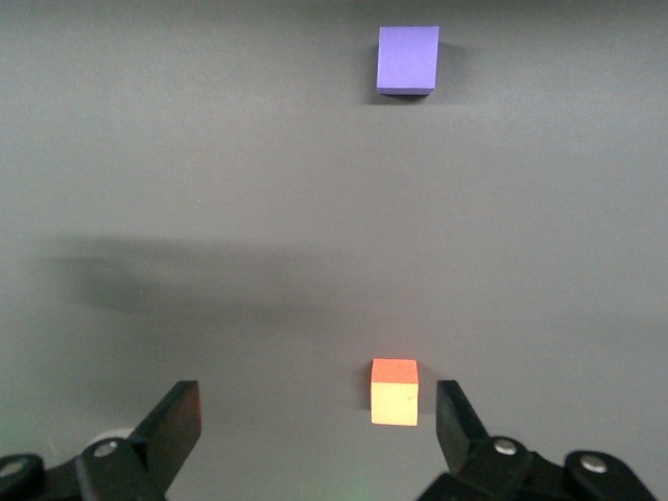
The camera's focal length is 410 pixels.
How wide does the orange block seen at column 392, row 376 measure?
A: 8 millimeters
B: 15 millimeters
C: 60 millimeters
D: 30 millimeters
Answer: C
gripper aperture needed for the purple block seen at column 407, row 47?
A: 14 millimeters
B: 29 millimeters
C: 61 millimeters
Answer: C
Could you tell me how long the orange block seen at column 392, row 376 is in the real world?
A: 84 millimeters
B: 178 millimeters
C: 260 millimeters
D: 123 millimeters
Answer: A
